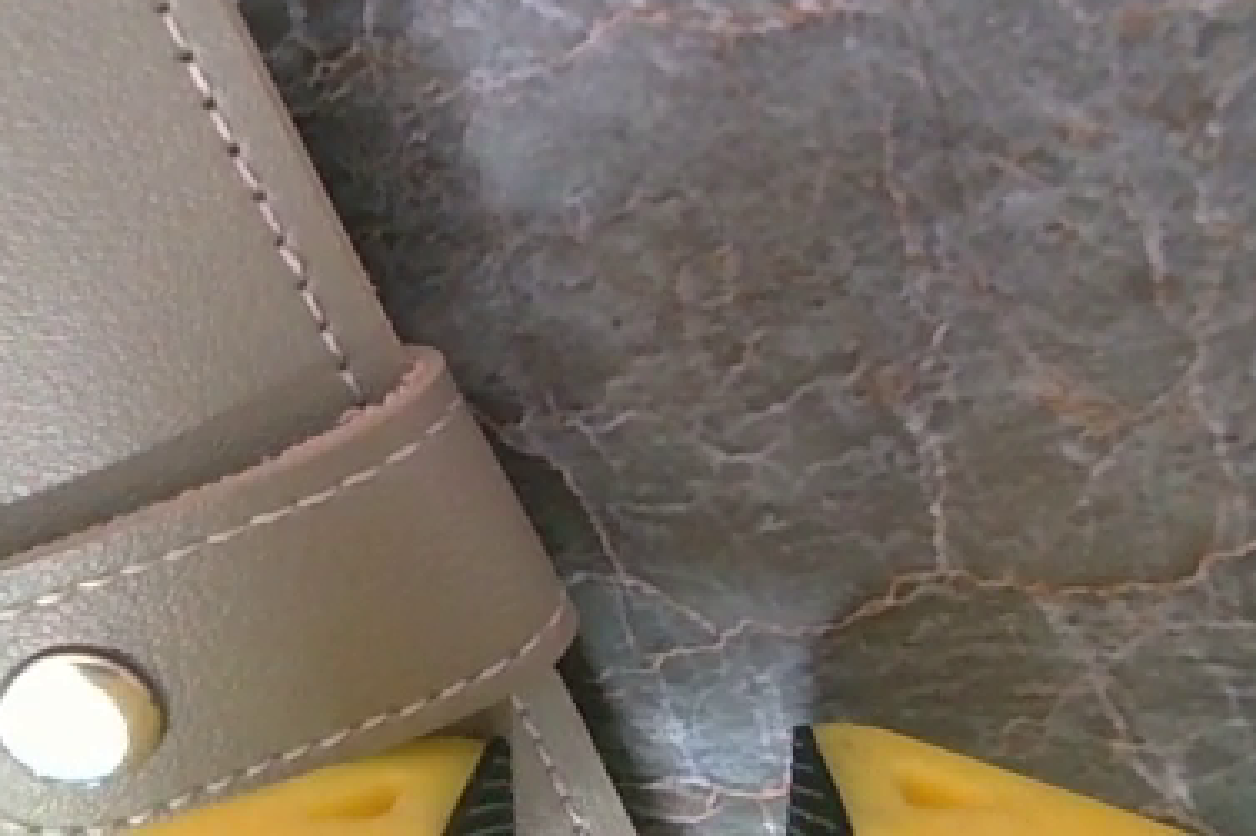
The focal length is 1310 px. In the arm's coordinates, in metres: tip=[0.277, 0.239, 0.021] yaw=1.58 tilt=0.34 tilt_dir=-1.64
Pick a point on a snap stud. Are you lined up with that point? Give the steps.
Snap stud: pixel (78, 714)
Spot straight below the gripper: (645, 781)
Error right in the picture ≈ -0.029 m
Error up in the picture ≈ 0.015 m
Picture right, in the arm's axes = (cos(yaw), sin(yaw)) = (cos(1.58), sin(1.58)) = (-0.009, 1.000)
Picture up, in the arm's axes = (-sin(yaw), cos(yaw)) = (-1.000, -0.009)
Move = error right * picture right + error up * picture up = -0.029 * (-0.009, 1.000) + 0.015 * (-1.000, -0.009) = (-0.015, -0.029) m
New position = tip + move = (0.277, 0.239) + (-0.015, -0.029) = (0.262, 0.210) m
Length of the move = sqrt((-0.015)^2 + (-0.029)^2) = 0.033 m
Lined up (within 0.02 m)? 0.033 >= 0.02, so no
